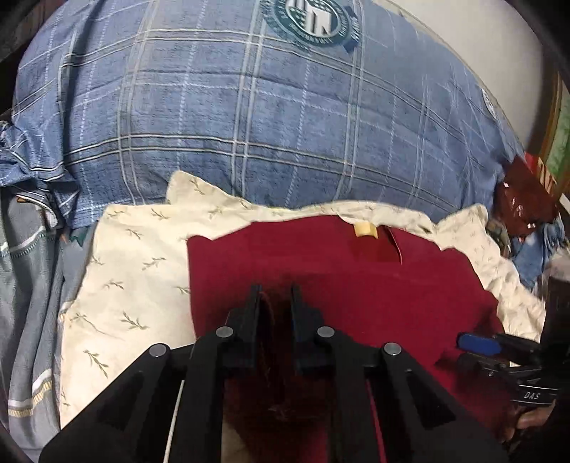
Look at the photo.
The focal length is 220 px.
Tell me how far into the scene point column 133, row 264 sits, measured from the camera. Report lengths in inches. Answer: Around 7.2 in
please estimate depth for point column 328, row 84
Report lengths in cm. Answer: Around 24.5 cm
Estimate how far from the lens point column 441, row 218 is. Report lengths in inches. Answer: Around 14.6 in
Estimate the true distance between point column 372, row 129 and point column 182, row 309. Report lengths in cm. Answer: Around 33.3 cm
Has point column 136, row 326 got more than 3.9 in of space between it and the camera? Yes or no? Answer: Yes
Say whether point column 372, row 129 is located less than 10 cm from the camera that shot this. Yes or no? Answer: No
